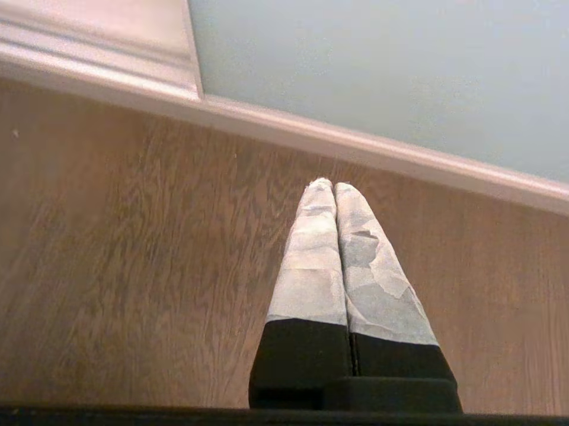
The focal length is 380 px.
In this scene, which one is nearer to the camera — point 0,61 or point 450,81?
point 450,81

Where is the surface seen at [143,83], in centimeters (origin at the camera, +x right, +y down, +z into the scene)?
(-26.8, -24.7, 73.1)

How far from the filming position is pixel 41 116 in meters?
0.77

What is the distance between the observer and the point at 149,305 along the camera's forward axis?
68.3cm

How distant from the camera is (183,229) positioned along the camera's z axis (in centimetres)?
73.1

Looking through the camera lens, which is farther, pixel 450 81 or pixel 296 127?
pixel 296 127

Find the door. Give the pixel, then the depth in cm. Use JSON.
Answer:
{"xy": [419, 77], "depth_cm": 55.3}

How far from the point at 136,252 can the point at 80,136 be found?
0.27 meters

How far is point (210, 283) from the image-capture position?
70.6 centimetres

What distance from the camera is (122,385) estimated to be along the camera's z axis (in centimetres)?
63.8

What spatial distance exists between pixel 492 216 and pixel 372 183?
0.915 ft

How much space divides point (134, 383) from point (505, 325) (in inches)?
28.11

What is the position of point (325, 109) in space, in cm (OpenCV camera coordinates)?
(7.4, -18.5, 68.1)

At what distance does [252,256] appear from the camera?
73.0 centimetres

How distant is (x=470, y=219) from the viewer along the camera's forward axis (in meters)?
0.81

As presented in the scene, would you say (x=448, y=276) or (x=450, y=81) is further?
(x=448, y=276)

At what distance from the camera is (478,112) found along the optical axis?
23.57 inches

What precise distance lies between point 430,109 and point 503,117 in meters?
0.11
